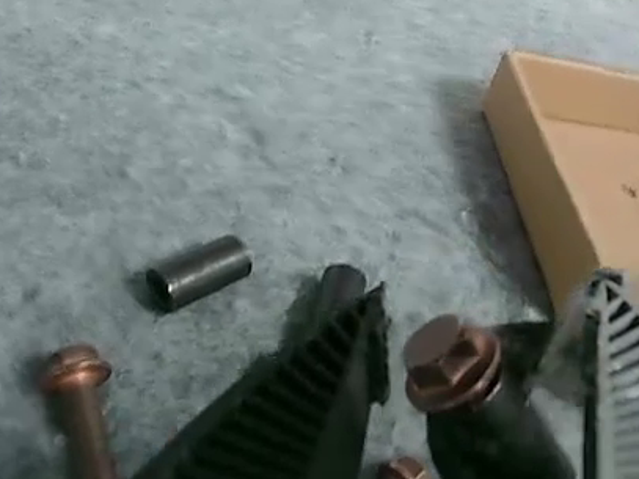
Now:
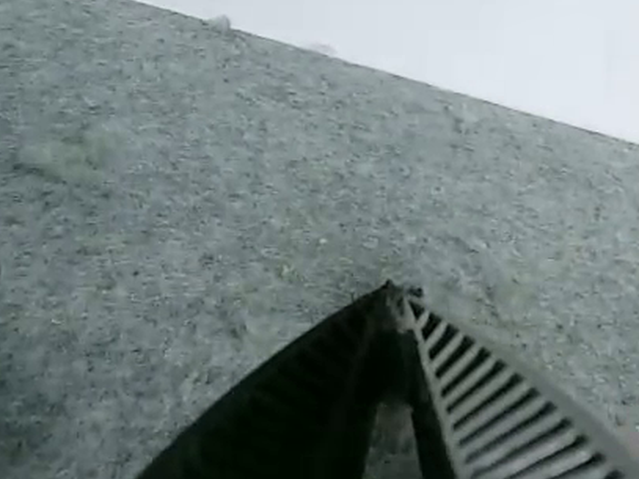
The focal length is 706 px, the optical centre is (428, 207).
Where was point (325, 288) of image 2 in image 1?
[73, 166]
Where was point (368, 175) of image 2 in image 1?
[108, 36]
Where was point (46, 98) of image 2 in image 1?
out of view
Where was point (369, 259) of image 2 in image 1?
[120, 127]
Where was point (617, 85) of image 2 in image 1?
out of view
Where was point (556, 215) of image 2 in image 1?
[325, 48]
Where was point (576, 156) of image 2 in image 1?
out of view
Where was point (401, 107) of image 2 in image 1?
out of view
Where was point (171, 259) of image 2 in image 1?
out of view
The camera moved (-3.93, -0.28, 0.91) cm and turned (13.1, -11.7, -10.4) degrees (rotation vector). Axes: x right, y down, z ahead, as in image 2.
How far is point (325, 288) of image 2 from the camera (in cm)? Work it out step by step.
Same point in image 1: (73, 166)
Lens distortion: small
Without the rotation = (73, 166) rotated by (-13.1, 11.7, 10.4) degrees = (236, 278)
Disparity in x = 236 - 325 = -89 px
Pixels from centre = 236 - 428 = -192 px
Depth = (focal length × move right - pixels from centre × move ahead) / disparity = (706 × (-3.93) - (-192) × 0.91) / (-89) = (-2774.58 - (-174.72)) / (-89) = -2599.86 / (-89) = 29.2 cm
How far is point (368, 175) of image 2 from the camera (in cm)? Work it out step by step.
Same point in image 1: (108, 36)
Lens distortion: small
Without the rotation = (108, 36) rotated by (-13.1, 11.7, 10.4) degrees = (295, 169)
Disparity in x = 295 - 368 = -73 px
Pixels from centre = 295 - 428 = -133 px
Depth = (focal length × move right - pixels from centre × move ahead) / disparity = (706 × (-3.93) - (-133) × 0.91) / (-73) = (-2774.58 - (-121.03)) / (-73) = -2653.55 / (-73) = 36.4 cm
